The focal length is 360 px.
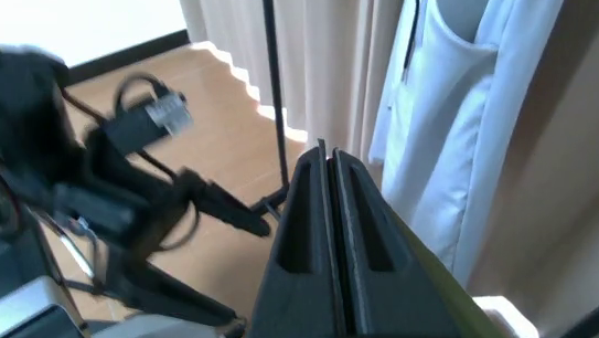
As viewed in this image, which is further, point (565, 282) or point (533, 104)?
point (565, 282)

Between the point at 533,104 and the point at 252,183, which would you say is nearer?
the point at 533,104

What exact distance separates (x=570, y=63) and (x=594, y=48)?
0.027 meters

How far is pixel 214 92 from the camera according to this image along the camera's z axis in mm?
1505

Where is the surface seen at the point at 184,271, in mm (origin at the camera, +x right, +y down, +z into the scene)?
(-322, 288, 1007)

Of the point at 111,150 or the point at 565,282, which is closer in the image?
the point at 111,150

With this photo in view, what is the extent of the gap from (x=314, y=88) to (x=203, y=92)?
2.362 ft

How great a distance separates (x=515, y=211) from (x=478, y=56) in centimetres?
50.7

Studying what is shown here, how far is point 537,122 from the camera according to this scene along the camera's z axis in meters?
0.509

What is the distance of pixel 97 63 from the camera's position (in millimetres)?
1779

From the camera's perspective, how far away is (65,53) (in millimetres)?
1725

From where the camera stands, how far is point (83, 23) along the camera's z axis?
5.580 feet

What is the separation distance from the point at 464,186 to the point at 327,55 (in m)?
0.574

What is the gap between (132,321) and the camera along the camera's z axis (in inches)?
26.62

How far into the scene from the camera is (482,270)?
2.721 feet

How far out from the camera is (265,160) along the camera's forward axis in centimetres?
122.7

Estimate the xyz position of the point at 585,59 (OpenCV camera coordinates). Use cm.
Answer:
(34.2, -13.1, 42.3)

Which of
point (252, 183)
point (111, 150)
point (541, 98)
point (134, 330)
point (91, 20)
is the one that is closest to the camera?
point (111, 150)

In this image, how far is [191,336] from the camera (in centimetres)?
62.8

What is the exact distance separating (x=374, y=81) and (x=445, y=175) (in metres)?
0.449

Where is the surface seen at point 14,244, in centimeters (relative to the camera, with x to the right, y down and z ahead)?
(-40.9, 10.9, 51.0)

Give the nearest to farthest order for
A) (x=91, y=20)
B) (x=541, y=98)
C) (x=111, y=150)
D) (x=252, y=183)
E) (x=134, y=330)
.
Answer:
1. (x=111, y=150)
2. (x=541, y=98)
3. (x=134, y=330)
4. (x=252, y=183)
5. (x=91, y=20)

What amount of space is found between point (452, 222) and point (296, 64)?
79.1 centimetres
